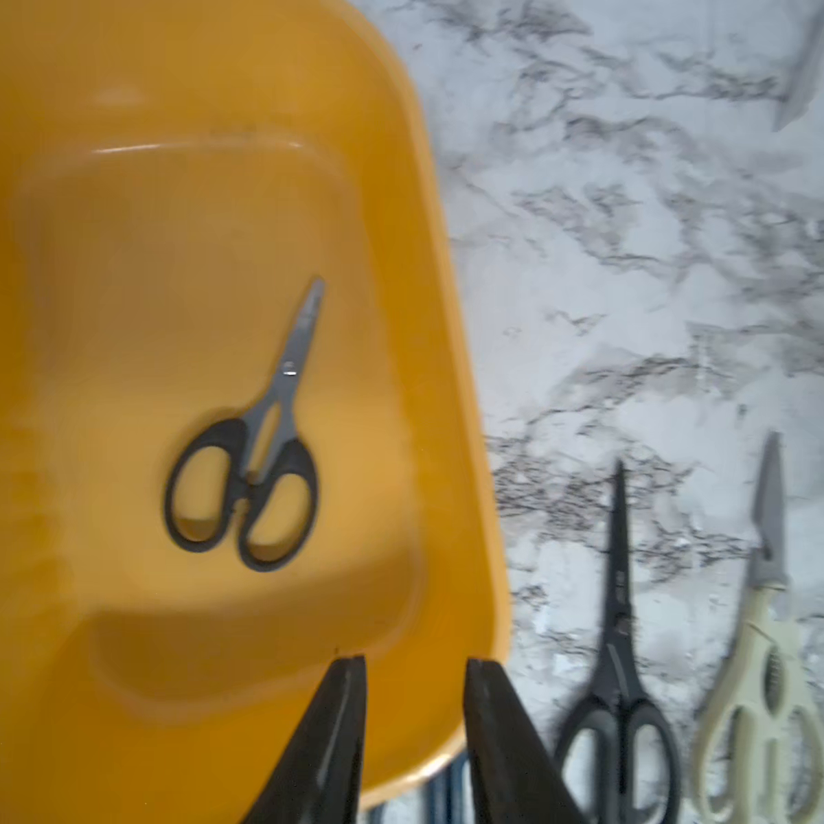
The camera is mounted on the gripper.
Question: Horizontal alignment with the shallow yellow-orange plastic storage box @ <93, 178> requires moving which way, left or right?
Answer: Left

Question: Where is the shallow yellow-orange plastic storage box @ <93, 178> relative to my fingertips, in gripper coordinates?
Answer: 5.0in to the left, 3.4in up and 5.6in forward

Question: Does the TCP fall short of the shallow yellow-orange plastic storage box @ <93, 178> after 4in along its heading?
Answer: Yes

